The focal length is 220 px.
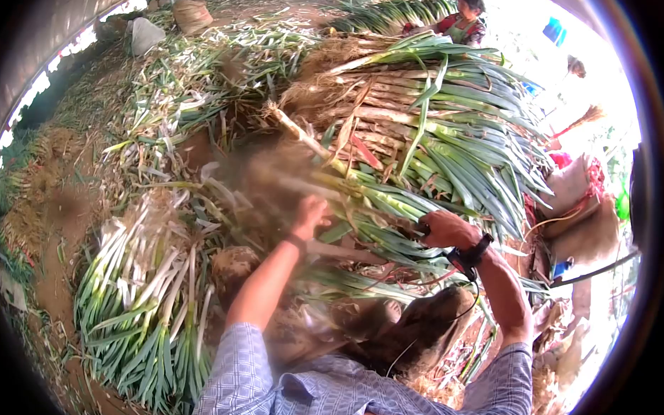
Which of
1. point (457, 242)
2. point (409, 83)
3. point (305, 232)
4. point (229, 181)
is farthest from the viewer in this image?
point (229, 181)

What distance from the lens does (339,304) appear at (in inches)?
31.68

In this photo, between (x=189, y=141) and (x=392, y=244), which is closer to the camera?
(x=392, y=244)

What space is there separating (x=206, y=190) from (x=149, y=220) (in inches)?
12.32

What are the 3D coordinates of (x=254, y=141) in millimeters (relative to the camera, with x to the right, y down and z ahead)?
(-381, -328, 994)

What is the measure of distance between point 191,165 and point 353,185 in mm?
853

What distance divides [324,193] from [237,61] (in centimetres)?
117.1

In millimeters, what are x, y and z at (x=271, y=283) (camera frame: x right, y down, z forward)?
(-109, 141, 374)

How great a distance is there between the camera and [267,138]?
105.6cm

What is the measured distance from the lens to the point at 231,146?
977 millimetres

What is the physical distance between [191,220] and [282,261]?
683 millimetres

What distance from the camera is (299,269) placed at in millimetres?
782

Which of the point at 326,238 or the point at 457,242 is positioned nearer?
the point at 457,242

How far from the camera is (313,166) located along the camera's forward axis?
0.62 m

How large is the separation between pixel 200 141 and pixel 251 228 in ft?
1.95

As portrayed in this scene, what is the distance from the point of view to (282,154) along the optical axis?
0.65 m

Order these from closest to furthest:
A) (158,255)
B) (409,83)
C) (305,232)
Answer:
(305,232), (409,83), (158,255)

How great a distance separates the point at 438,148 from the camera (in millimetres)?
544

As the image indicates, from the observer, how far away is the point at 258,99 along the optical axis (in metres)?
1.11

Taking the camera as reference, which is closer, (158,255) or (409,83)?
(409,83)

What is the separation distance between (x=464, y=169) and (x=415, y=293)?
0.56 metres

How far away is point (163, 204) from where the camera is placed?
0.75m

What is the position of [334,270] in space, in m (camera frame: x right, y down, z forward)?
(0.011, 0.243, 0.820)
